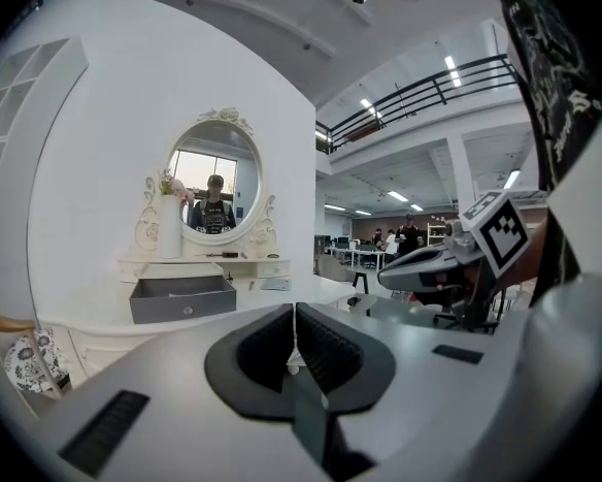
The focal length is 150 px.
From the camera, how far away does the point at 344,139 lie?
3.31 metres

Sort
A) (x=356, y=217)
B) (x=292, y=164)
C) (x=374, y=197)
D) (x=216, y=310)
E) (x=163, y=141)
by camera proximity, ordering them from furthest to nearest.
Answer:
(x=356, y=217) → (x=374, y=197) → (x=292, y=164) → (x=163, y=141) → (x=216, y=310)

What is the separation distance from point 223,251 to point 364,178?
419.9cm

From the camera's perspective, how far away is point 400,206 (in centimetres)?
531.6

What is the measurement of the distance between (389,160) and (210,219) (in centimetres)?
314.0

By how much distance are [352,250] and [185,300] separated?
5.67 metres

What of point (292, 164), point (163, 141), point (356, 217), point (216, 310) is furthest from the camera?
point (356, 217)

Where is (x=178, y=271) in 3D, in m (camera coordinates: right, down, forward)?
(-0.360, 0.097, 0.384)

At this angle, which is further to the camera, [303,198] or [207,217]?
[303,198]

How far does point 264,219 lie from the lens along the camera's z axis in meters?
0.79

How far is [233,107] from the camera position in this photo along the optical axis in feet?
2.01

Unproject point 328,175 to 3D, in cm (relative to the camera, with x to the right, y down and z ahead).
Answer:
(65.0, -152.1, 344.1)

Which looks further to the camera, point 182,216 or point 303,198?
point 303,198

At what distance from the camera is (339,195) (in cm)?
491.8

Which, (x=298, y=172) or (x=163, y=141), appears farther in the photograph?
(x=298, y=172)

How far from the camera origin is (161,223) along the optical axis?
17.71 inches

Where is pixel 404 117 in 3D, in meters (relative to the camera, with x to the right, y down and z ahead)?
(2.140, -2.466, 2.281)

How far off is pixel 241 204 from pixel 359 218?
5.50m

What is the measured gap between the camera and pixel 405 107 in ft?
7.12

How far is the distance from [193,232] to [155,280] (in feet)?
1.06

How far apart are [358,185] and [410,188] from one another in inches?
71.29

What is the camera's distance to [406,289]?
172 mm

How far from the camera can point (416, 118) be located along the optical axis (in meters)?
1.70
